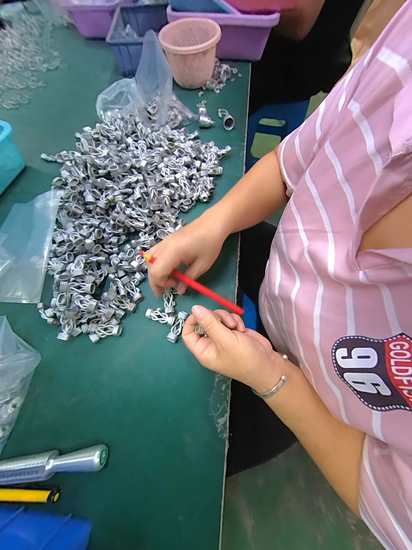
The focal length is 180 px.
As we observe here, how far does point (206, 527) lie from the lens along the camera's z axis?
19.8 cm

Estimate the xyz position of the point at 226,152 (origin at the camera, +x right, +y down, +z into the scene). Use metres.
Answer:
(0.045, -0.264, 0.398)

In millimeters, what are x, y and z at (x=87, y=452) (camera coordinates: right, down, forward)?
(-137, 205, 213)

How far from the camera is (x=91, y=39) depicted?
62.8cm

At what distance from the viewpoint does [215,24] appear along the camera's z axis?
443mm

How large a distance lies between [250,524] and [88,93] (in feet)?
5.504

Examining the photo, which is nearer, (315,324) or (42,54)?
(315,324)

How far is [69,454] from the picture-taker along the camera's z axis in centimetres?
21.6

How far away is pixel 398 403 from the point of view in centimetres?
12.8

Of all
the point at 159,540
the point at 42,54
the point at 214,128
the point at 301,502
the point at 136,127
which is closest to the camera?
the point at 159,540

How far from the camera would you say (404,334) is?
135 mm

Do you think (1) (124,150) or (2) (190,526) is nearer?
(2) (190,526)

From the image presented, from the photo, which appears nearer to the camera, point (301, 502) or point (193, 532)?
point (193, 532)

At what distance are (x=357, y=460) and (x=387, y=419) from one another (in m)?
0.097

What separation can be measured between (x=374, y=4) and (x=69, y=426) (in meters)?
2.231

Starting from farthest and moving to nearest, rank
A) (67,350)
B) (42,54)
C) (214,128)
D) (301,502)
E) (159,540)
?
(301,502), (42,54), (214,128), (67,350), (159,540)

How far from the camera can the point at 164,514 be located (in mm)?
203

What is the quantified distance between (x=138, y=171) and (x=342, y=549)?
148.8 centimetres

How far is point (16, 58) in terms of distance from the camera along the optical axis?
61.7 cm

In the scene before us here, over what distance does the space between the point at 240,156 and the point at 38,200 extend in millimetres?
422

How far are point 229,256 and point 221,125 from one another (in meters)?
0.354

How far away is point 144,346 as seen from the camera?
0.270 m

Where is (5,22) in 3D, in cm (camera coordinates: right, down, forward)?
(-76.3, -95.9, 70.0)
